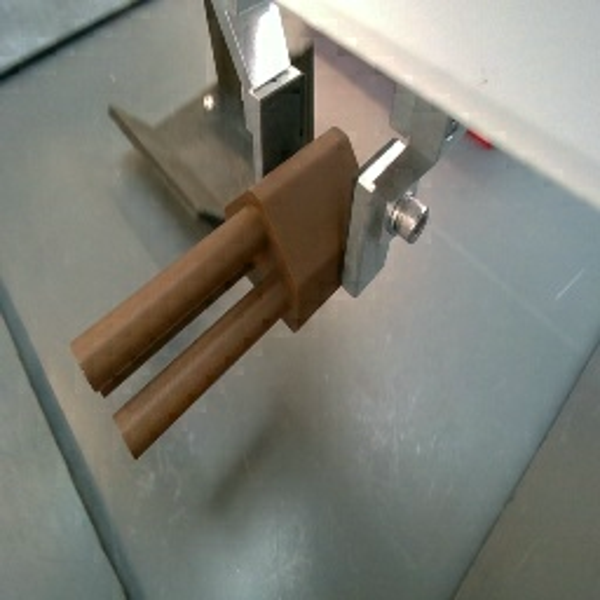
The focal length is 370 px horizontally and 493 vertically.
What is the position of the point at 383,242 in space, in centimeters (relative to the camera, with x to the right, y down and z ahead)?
(3.0, -1.5, 12.3)

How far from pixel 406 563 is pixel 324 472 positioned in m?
0.051

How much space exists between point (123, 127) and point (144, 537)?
21.1 centimetres

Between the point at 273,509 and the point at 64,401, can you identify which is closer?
the point at 273,509

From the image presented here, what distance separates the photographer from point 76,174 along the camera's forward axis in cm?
30.4

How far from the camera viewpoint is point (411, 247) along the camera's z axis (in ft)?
0.841

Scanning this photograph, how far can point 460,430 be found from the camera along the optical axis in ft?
0.663

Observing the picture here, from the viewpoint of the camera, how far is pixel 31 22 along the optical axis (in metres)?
0.370

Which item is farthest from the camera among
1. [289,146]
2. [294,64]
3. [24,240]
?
[24,240]

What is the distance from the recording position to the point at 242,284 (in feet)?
0.816

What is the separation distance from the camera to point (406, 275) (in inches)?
9.72

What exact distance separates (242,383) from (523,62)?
0.186 meters

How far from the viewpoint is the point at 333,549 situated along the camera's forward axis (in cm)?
18.0

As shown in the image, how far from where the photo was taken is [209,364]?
0.111 meters

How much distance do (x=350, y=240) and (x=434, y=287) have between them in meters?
0.144

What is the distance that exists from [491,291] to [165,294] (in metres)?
0.214

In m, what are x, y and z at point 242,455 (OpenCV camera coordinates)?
(-0.028, 0.063, 0.202)

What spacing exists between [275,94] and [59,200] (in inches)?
9.60

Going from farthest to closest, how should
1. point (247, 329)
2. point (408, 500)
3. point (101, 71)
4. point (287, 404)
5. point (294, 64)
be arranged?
point (101, 71) → point (294, 64) → point (287, 404) → point (408, 500) → point (247, 329)

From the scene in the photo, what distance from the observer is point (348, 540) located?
182 millimetres

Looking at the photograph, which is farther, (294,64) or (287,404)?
(294,64)

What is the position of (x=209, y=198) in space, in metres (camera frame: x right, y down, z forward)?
(-0.060, -0.057, 0.265)

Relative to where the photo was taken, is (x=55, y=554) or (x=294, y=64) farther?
(x=294, y=64)
